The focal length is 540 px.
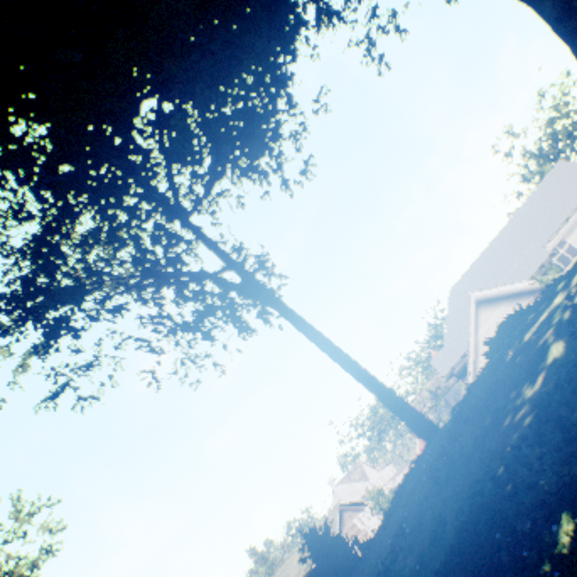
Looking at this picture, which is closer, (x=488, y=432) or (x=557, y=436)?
(x=557, y=436)

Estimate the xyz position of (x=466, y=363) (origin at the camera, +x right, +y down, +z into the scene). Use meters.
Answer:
(12.28, 5.25, 35.82)

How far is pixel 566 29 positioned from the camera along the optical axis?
8010 mm

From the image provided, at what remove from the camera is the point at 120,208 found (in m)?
20.0

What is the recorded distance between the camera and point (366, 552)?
14.2m

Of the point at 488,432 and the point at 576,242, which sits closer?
the point at 488,432

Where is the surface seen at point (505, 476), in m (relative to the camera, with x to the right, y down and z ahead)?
(3.04, 2.65, 7.13)

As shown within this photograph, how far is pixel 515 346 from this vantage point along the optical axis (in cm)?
985

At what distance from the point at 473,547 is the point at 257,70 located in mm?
22819

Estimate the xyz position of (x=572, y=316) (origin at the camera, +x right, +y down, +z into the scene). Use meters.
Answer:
(4.32, 0.44, 7.79)

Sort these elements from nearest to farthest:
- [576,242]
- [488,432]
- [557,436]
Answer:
[557,436], [488,432], [576,242]

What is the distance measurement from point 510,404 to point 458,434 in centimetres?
192

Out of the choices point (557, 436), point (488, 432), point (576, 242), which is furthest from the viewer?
point (576, 242)

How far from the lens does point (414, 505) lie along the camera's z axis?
433 inches

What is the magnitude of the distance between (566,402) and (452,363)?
30.5 metres

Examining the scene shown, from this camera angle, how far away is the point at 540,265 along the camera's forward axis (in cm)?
3467

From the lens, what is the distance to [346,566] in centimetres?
2355

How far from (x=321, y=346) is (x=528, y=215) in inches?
1358

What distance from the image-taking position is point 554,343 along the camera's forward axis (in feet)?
26.0

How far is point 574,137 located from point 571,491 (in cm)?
6484

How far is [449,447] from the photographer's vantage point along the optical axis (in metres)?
10.6

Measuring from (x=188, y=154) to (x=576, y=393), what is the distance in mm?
17025
